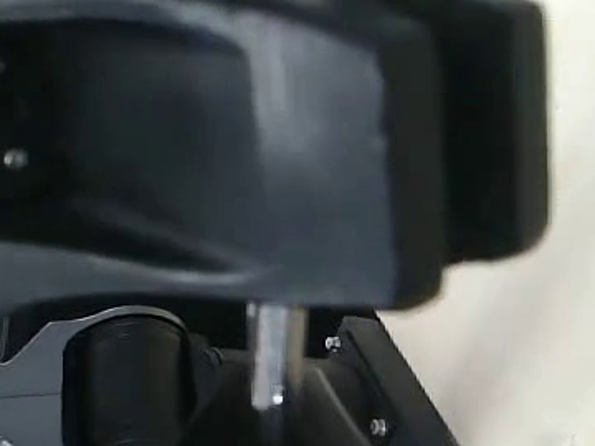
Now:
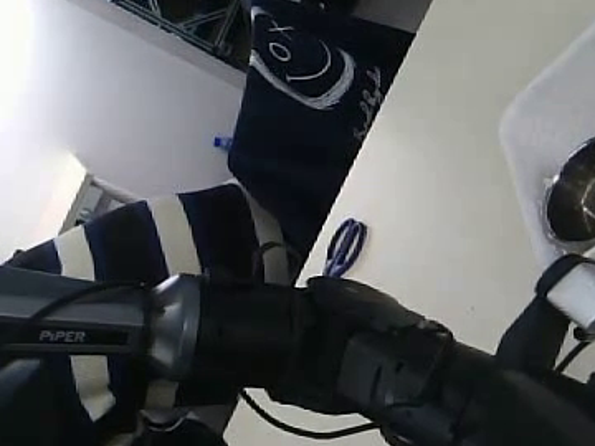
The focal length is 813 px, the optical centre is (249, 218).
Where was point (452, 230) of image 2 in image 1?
out of view
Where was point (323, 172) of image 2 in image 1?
out of view
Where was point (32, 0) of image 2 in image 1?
out of view
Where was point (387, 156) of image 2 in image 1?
out of view
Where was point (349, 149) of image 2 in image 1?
out of view
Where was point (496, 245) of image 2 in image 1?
out of view
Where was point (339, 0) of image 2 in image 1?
out of view
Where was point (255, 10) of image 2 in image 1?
out of view
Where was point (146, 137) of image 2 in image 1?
out of view
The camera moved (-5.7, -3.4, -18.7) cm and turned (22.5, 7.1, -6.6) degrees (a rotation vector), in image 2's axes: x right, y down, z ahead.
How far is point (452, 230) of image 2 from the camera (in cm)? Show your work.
Same point in image 1: out of view, so can't triangulate
Depth by eye: about 69.0 cm
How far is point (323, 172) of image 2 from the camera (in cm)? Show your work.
Same point in image 1: out of view, so can't triangulate
Depth by eye: about 116.1 cm
